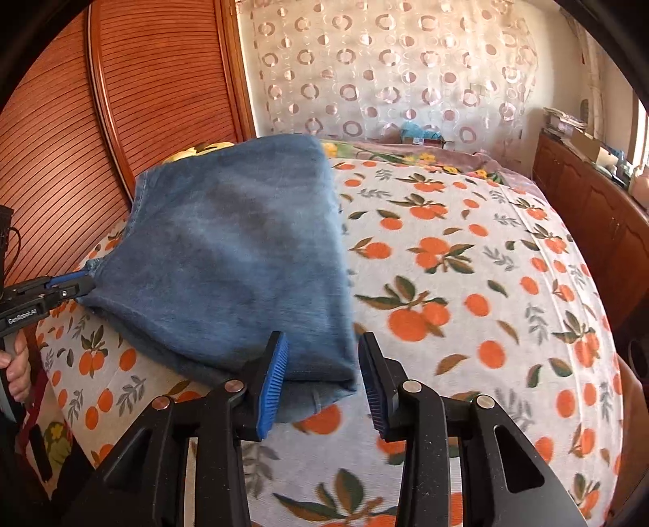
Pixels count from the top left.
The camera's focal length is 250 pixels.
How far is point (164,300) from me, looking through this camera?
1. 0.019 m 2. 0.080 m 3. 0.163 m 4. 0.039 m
3. 0.163 m
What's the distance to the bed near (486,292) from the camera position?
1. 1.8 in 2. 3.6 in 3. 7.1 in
3. 7.1 in
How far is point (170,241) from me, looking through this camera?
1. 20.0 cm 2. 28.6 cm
1. 20.0 cm
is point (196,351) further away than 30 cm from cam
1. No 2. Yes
1. No
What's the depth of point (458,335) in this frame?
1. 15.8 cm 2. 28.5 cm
1. 15.8 cm
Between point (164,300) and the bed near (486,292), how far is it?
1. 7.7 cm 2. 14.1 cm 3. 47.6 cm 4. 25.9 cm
4. 25.9 cm
